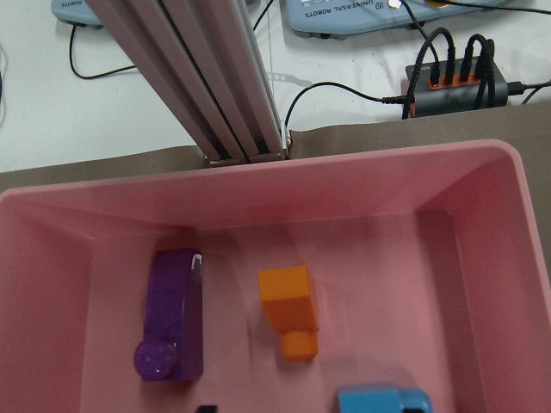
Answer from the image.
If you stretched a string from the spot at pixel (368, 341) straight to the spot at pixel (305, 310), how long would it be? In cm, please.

7.0 centimetres

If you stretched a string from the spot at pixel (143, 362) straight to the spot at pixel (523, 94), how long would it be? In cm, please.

44.4 centimetres

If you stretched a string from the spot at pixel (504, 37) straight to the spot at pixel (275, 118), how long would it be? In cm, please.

33.5 centimetres

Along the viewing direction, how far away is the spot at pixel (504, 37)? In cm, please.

46.2 centimetres

